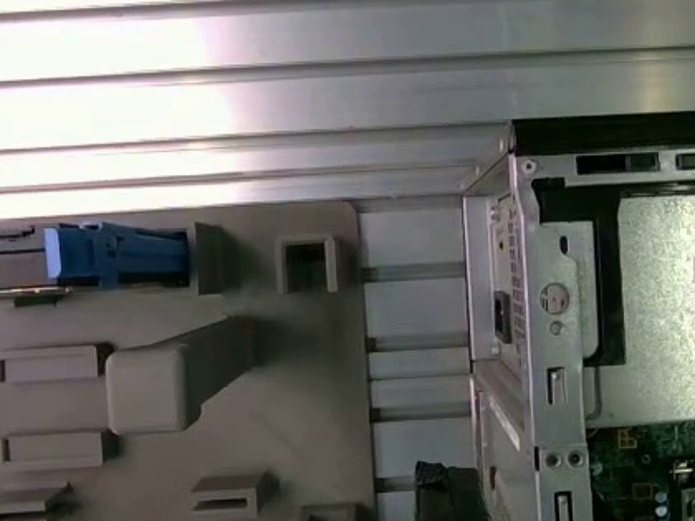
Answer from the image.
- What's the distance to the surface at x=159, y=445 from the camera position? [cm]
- About 37.8 centimeters.
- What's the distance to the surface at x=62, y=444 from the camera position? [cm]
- About 37.2 centimeters.
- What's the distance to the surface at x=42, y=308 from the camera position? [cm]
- About 38.2 centimeters.
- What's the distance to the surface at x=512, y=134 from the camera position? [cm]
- About 20.0 centimeters.
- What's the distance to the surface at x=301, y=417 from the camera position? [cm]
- About 37.2 centimeters.
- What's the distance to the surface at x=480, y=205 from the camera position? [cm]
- About 35.8 centimeters.
